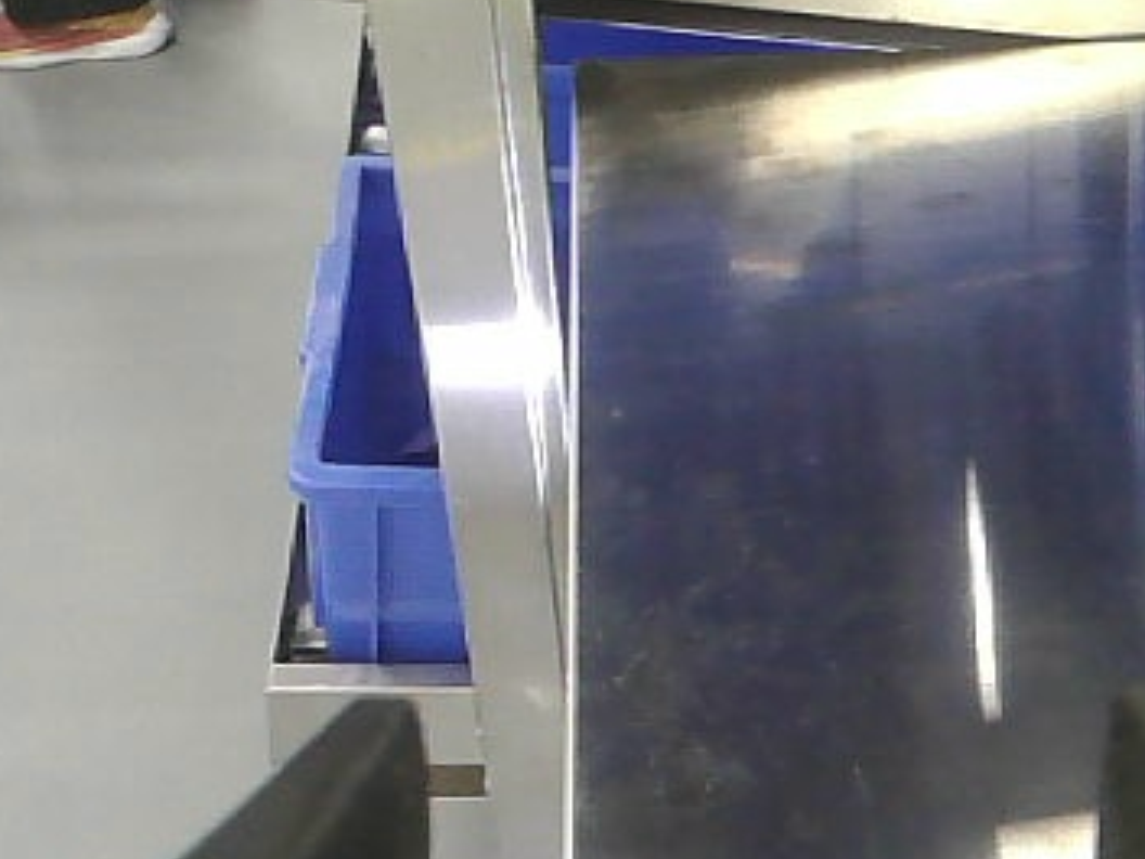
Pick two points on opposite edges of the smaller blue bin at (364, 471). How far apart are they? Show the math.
True size ~ 28.2 cm
Edge pixels: (329, 243), (394, 661)
Apparent size = sqrt((394 - 329)**2 + (661 - 243)**2) = 423 px
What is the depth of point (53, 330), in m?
1.671
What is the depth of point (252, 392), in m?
1.594
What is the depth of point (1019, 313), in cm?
53.0
